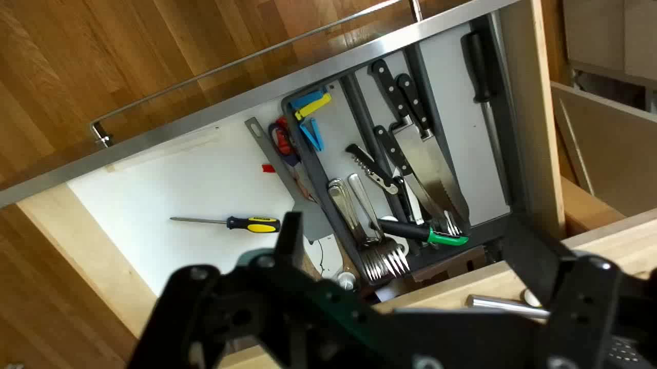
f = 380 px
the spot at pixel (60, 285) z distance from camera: 101 centimeters
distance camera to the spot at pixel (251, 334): 12 centimeters
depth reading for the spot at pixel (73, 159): 65 centimeters
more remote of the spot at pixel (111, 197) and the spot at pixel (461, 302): The spot at pixel (111, 197)
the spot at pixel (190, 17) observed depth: 57 centimeters
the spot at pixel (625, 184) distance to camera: 107 centimeters
